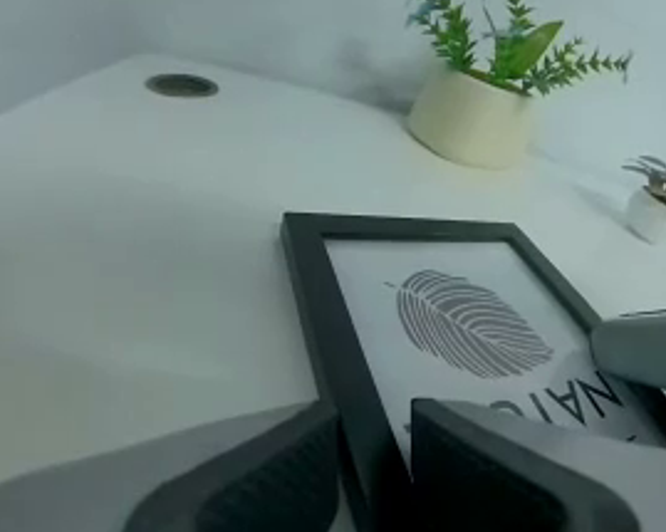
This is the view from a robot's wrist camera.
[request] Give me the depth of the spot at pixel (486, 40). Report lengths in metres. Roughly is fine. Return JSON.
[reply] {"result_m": 0.31}
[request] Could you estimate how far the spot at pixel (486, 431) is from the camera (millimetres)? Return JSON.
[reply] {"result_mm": 85}
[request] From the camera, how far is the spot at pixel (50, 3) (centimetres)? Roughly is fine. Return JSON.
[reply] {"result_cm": 34}
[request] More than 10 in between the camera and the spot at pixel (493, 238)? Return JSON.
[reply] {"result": false}
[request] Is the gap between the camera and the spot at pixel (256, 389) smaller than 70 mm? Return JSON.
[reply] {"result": false}
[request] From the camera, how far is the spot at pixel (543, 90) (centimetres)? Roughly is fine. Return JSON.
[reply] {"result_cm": 32}
